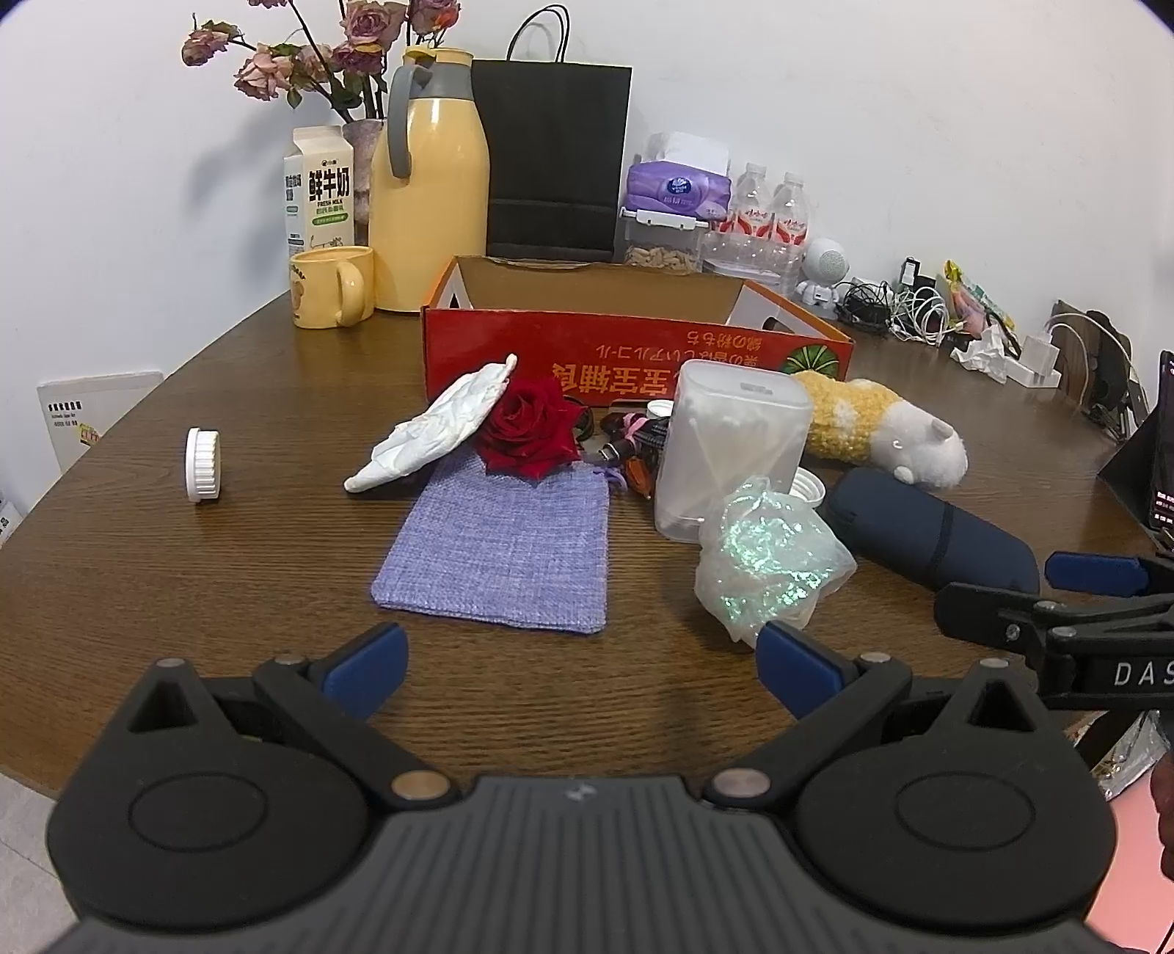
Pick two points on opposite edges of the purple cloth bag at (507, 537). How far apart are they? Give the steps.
Real size ≈ 9.5 cm
Opposite edges: (404, 523), (606, 552)
Size in the image = √((606 − 404)² + (552 − 523)²) = 204 px
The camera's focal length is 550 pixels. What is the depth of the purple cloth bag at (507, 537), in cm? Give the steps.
Depth = focal length × real size / size in the image = 550 × 9.5 / 204 = 25.6 cm
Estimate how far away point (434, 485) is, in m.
0.275
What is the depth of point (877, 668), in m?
0.090
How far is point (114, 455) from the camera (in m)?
0.286
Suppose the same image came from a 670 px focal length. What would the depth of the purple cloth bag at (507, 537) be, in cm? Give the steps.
Depth = focal length × real size / size in the image = 670 × 9.5 / 204 = 31.2 cm
